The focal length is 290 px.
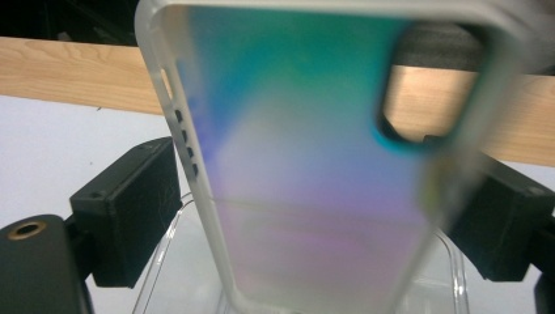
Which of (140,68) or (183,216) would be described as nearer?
(183,216)

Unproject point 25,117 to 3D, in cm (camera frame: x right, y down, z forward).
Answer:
(-22.6, -3.6, 25.4)

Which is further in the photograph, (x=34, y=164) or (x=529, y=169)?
(x=34, y=164)

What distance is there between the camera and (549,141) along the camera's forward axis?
7.79 inches

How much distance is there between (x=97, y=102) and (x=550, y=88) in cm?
39.3

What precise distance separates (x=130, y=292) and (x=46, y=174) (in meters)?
0.125

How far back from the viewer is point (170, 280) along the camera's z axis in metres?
0.164

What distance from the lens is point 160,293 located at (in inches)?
6.36

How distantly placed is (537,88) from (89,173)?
0.347 m

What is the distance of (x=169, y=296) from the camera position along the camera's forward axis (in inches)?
6.30

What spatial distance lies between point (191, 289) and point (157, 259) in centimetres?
3.0

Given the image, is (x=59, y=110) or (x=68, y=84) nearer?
(x=59, y=110)

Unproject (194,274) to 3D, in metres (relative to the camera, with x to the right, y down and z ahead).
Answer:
(-0.048, 0.068, 0.165)

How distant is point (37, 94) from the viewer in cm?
29.9

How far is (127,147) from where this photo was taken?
0.221 metres

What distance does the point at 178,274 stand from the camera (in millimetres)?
166

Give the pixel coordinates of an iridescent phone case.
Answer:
(308, 157)

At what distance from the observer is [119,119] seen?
0.237 metres
